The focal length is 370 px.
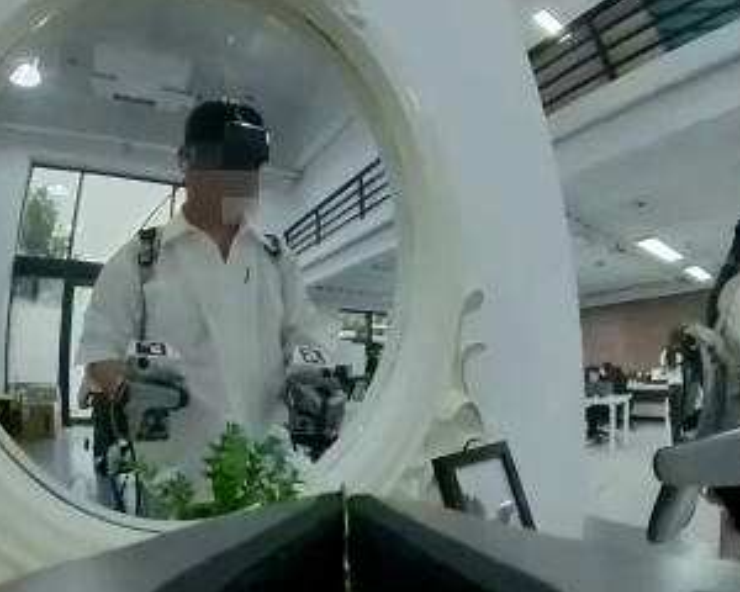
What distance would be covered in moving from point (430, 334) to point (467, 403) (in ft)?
0.317

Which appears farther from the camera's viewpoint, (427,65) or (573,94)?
(573,94)

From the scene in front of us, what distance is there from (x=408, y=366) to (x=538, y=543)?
31.2 cm

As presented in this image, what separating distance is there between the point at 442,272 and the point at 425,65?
35.2 centimetres

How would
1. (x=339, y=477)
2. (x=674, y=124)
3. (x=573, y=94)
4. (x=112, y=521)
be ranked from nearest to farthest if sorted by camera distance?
(x=112, y=521)
(x=339, y=477)
(x=674, y=124)
(x=573, y=94)

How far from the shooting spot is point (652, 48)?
2.326m

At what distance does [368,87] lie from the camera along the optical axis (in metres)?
0.445

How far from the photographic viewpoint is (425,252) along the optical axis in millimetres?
425

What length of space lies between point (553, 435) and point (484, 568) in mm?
606

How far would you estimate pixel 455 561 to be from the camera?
0.070 m

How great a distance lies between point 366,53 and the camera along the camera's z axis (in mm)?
423

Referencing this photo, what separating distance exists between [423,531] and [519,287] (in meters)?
0.527

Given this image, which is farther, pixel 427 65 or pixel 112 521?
pixel 427 65

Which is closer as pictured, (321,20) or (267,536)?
(267,536)

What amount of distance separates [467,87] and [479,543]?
2.238 ft

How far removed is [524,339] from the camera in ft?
1.793

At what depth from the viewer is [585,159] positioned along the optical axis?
2.654m

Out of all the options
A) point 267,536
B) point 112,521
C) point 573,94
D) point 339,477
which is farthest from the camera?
point 573,94

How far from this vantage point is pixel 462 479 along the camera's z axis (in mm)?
359

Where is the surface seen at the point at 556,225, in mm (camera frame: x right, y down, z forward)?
(376, -142, 709)

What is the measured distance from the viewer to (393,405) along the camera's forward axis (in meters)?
0.363

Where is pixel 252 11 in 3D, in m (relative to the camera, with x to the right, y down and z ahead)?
(-0.142, -0.361, 0.390)

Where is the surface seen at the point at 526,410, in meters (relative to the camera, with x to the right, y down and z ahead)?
(0.234, 0.169, 0.520)
